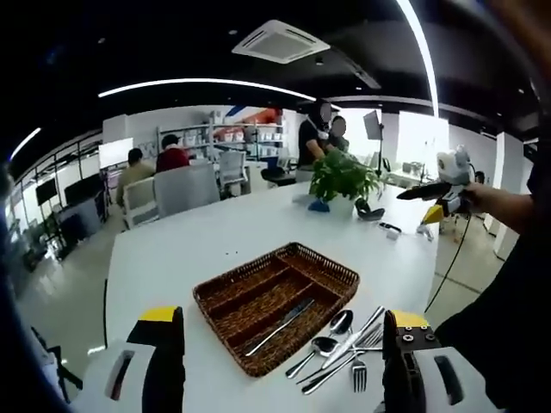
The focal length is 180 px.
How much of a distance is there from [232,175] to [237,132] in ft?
9.750

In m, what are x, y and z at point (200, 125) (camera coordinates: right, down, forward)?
(-2.555, -2.895, 4.458)

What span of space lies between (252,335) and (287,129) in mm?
6798

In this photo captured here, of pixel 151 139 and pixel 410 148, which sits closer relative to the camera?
pixel 151 139

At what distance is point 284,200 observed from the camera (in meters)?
1.135

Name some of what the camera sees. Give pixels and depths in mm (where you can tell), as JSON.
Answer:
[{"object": "white table", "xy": [207, 241], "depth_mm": 667}, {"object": "divided tray", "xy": [277, 303]}]

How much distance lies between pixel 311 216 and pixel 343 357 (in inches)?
27.85

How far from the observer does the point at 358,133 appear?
5127mm

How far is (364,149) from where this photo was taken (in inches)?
200.12

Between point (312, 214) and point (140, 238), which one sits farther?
point (312, 214)

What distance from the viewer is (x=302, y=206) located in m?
1.060

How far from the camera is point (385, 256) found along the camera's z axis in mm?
582

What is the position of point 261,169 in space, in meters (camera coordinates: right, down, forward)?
(-0.445, -0.973, 3.252)

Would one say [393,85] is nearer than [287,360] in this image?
No

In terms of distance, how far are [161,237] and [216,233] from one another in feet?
0.886

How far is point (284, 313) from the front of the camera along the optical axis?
0.364 metres

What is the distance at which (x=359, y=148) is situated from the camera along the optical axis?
205.54 inches

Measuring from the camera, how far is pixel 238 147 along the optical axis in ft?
17.388
